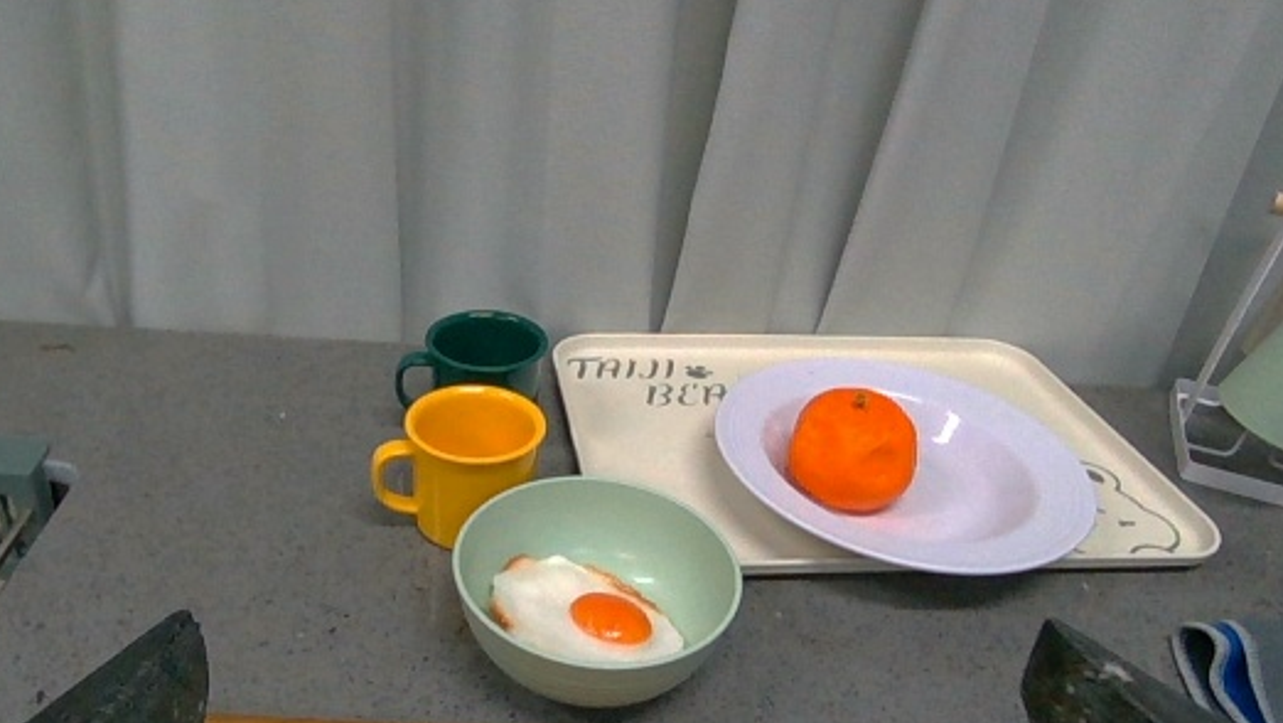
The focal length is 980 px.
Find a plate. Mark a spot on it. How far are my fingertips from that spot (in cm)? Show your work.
Where the fingertips would meet: pixel (616, 647), depth ≈ 10.2 cm
Plate: pixel (1001, 502), depth ≈ 60.8 cm
Forward = object depth − fingertip depth = 60.8 − 10.2 = 50.6 cm
Right of the fingertips ≈ 29.2 cm
Down from the fingertips ≈ 0.2 cm
Distance = √(forward² + right² + down²) = √(50.6² + 29.2² + 0.2²) = 58.4 cm
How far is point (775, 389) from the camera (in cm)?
66.7
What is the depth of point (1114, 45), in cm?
62.5
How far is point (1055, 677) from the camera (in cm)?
9.4
